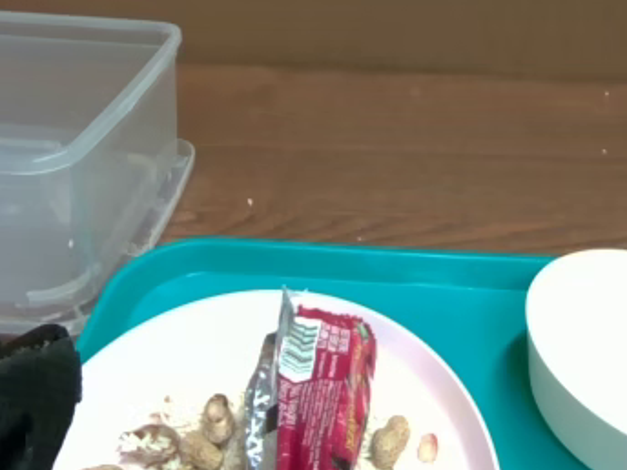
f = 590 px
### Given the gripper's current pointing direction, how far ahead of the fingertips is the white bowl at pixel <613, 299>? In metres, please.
about 0.175 meters

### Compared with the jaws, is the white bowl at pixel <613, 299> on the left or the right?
right

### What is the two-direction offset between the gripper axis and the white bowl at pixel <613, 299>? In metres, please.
right by 0.133 meters; down by 0.137 meters

